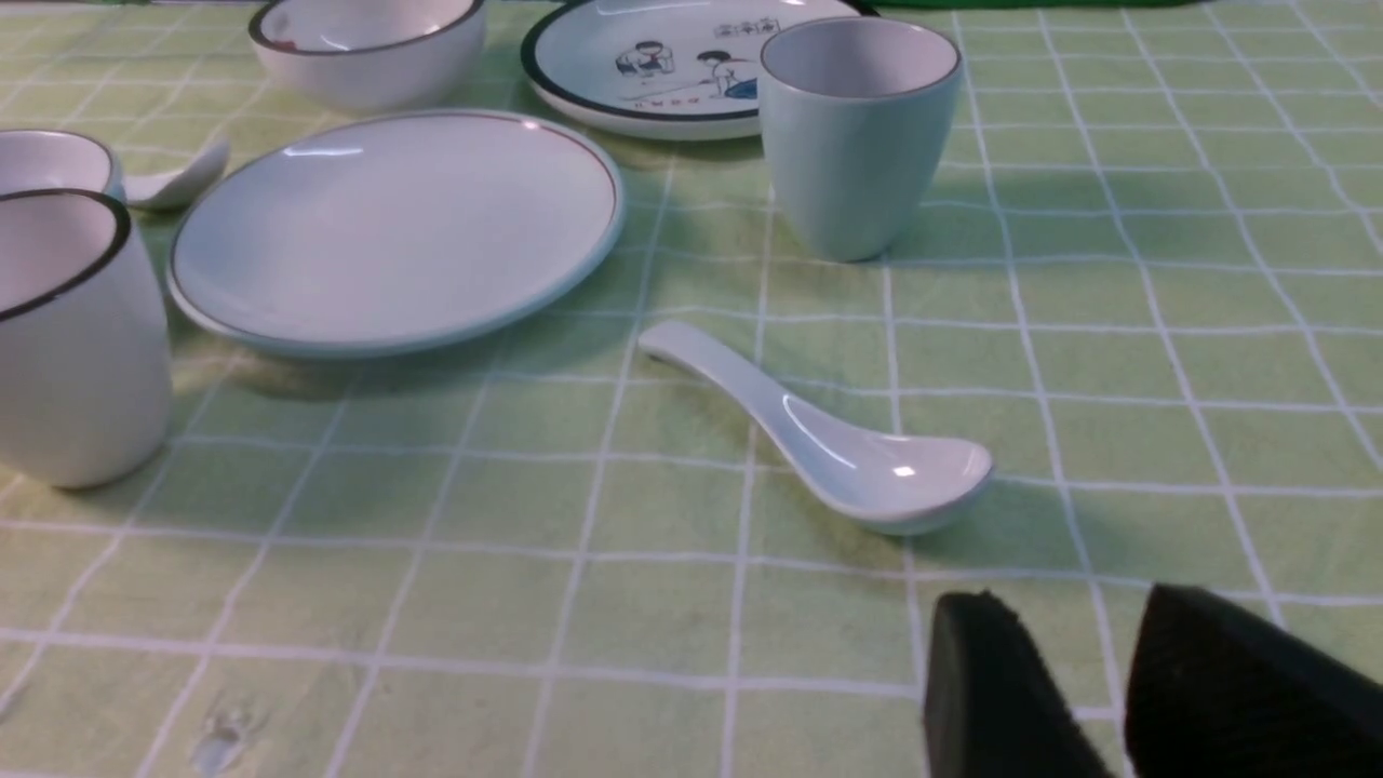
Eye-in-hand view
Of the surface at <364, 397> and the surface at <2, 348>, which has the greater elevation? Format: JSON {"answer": "surface at <2, 348>"}
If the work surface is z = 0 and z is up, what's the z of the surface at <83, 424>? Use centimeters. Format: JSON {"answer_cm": 3.2}
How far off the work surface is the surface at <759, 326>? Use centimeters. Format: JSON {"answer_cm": 0.0}
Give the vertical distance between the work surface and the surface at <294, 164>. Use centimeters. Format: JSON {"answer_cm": 1.6}
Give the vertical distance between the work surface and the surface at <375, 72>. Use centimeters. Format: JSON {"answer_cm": 4.2}
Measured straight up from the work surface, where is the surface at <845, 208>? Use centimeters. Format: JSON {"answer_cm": 2.9}
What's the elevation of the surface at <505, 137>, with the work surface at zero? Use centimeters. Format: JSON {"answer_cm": 1.5}
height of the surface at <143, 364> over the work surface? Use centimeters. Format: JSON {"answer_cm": 3.9}
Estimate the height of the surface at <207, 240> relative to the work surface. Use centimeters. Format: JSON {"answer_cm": 1.5}
